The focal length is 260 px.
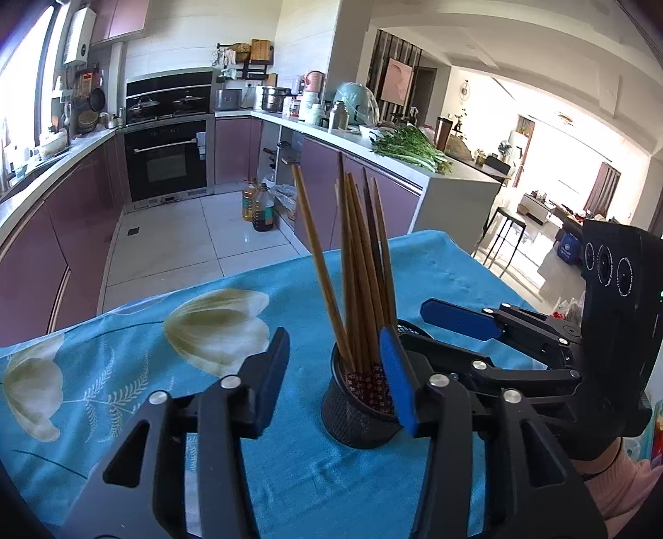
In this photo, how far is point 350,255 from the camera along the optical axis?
17.5 centimetres

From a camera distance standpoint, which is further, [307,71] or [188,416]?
[307,71]

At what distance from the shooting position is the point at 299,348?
0.895 ft

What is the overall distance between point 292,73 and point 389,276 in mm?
2386

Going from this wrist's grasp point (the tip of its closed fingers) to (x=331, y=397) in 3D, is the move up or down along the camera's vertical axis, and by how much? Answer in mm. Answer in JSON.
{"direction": "down", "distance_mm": 71}

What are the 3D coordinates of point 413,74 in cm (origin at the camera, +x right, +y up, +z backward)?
(124.0, 301.5, -299.1)

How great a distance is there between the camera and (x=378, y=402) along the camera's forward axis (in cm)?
16.3

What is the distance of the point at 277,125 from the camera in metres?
1.579

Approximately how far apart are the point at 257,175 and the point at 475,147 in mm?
4474

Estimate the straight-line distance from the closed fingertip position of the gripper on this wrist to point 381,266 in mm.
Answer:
76

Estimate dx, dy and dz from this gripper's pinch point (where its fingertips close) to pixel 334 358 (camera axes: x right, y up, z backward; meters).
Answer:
(0.001, -0.027, -0.036)

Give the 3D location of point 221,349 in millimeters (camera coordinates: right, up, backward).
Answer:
(-124, -89, -250)

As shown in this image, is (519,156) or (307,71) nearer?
(307,71)

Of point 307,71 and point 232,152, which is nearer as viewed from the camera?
point 307,71

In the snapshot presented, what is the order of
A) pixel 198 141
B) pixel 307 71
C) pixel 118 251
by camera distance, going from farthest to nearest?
pixel 198 141 → pixel 307 71 → pixel 118 251

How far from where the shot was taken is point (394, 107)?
3.238m

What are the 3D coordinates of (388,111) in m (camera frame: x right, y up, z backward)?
(0.820, 2.347, -3.251)

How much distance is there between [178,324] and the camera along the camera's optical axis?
24.7 cm

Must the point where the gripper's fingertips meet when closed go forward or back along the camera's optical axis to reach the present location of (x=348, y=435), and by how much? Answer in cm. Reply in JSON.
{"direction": "forward", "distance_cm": 5.4}

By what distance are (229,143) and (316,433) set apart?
234.4cm

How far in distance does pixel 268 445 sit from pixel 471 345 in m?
0.285

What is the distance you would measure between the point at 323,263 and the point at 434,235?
0.436 m

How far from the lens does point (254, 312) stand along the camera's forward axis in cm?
29.5

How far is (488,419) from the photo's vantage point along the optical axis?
0.060 meters

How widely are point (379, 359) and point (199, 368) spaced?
0.603ft

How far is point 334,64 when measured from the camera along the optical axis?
1.357 metres

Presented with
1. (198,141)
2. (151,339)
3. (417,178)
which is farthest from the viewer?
(198,141)
